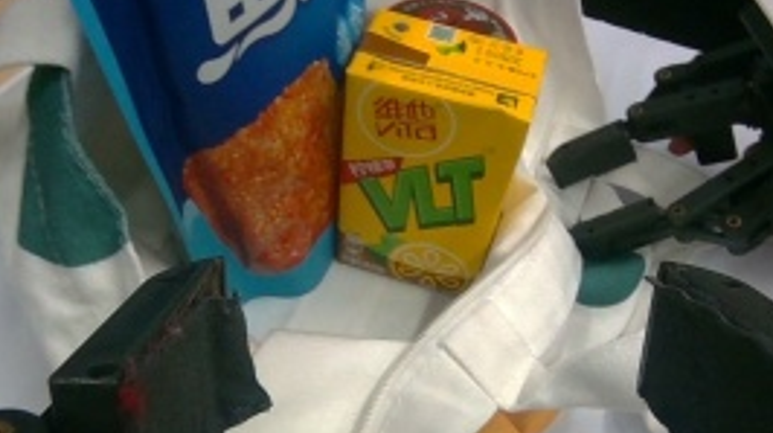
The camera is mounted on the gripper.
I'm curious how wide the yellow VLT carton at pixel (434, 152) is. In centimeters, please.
About 6.1 centimeters
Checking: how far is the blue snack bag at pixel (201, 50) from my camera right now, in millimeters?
About 161 millimeters
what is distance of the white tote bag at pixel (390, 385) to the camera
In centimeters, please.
About 19.9 centimeters
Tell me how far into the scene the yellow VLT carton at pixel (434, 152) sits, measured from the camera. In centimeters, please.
About 22.3 centimeters
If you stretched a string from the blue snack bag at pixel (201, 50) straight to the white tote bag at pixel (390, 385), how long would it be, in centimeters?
About 11.0 centimeters
